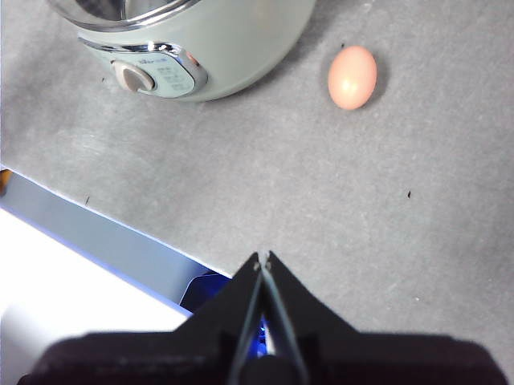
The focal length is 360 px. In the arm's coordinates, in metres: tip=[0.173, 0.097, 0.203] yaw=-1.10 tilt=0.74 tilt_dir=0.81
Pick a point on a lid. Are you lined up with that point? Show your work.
Lid: pixel (95, 15)
Spot straight below the gripper: (327, 291)
Error right in the picture ≈ -0.177 m
Error up in the picture ≈ 0.229 m
Picture right, in the arm's axes = (cos(yaw), sin(yaw)) = (cos(-1.10), sin(-1.10)) = (0.454, -0.891)
Picture up, in the arm's axes = (-sin(yaw), cos(yaw)) = (0.891, 0.454)
Move = error right × picture right + error up × picture up = -0.177 × (0.454, -0.891) + 0.229 × (0.891, 0.454) = (0.124, 0.262) m
New position = tip + move = (0.173, 0.097) + (0.124, 0.262) = (0.297, 0.359) m
Length of the move = √(0.124² + 0.262²) = 0.290 m
Lined up (within 0.02 m)? 0.290 ≥ 0.02, so no
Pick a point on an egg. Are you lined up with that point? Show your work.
Egg: pixel (352, 74)
Spot straight below the gripper: (327, 291)
Error right in the picture ≈ 0.036 m
Error up in the picture ≈ 0.180 m
Picture right, in the arm's axes = (cos(yaw), sin(yaw)) = (cos(-1.10), sin(-1.10)) = (0.454, -0.891)
Picture up, in the arm's axes = (-sin(yaw), cos(yaw)) = (0.891, 0.454)
Move = error right × picture right + error up × picture up = 0.036 × (0.454, -0.891) + 0.180 × (0.891, 0.454) = (0.177, 0.050) m
New position = tip + move = (0.173, 0.097) + (0.177, 0.050) = (0.350, 0.147) m
Length of the move = √(0.177² + 0.050²) = 0.184 m
Lined up (within 0.02 m)? 0.184 ≥ 0.02, so no
